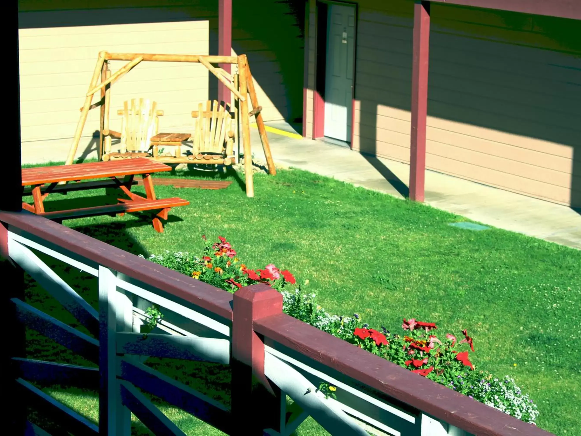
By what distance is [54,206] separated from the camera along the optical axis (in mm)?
11987

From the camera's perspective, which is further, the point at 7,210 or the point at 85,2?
the point at 85,2

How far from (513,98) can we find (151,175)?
5.36 m

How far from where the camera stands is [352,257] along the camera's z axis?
10.2 meters

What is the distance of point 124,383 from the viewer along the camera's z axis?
409cm

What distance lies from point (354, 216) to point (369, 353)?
8950mm

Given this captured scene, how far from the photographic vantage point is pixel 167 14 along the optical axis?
17.4 meters

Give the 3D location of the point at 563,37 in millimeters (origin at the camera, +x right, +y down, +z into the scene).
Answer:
(3654, -2415, 12406)

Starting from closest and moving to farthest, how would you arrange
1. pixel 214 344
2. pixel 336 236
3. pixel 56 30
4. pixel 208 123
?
pixel 214 344
pixel 336 236
pixel 208 123
pixel 56 30

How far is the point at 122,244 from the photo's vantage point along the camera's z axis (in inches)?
408

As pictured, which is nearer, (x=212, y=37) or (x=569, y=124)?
(x=569, y=124)

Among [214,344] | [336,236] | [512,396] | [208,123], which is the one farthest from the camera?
[208,123]

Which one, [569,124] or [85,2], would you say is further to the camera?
[85,2]

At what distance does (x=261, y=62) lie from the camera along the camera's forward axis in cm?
1837

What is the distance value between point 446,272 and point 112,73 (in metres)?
6.94

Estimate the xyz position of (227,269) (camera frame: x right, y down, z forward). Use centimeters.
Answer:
(-49, 39, 710)

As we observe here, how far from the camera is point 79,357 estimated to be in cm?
737

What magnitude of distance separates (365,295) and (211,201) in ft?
13.4

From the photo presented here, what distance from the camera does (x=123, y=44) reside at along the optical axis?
17.0 metres

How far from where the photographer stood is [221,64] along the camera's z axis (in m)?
15.5

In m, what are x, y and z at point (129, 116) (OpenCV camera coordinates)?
(-2.33, -1.48, 13.41)

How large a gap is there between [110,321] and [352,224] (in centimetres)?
763

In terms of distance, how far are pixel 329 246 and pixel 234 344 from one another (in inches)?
287
